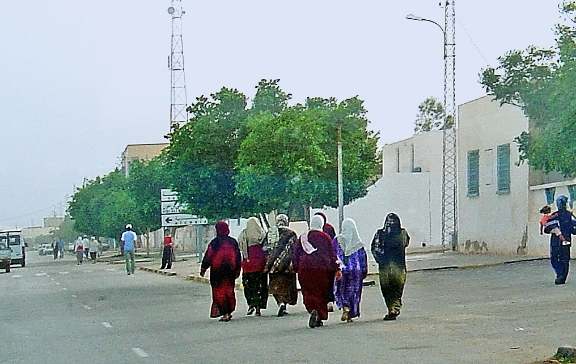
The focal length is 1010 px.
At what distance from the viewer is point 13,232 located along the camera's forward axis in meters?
54.9

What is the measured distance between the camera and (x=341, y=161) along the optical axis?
25.1 m

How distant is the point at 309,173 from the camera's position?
96.8 ft

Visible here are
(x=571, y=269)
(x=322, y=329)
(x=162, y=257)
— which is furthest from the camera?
(x=162, y=257)

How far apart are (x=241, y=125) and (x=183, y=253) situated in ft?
129

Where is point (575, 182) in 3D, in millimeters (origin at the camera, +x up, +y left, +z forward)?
(-8, -8229, 28859)

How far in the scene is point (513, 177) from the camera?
114 feet

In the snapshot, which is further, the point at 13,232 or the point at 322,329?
the point at 13,232

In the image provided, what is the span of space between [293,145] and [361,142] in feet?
9.40

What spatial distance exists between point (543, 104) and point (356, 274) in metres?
12.9

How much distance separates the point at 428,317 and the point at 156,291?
1217 cm

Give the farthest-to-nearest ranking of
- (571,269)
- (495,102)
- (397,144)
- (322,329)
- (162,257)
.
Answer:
(397,144), (162,257), (495,102), (571,269), (322,329)

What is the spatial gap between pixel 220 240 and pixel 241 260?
0.65 m

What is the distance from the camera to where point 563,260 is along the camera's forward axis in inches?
797

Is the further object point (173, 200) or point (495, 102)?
point (173, 200)

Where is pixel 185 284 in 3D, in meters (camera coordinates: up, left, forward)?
(-3.04, 3.04, 29.77)

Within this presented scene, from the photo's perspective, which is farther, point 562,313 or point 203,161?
point 203,161

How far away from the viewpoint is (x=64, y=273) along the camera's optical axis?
1779 inches

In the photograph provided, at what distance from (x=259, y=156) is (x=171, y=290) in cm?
498

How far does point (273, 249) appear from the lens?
17.0 metres

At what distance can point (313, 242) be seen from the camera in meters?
15.4

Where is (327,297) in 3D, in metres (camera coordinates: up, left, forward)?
(-1.74, -0.60, 15.10)

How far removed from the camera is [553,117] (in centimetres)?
2462
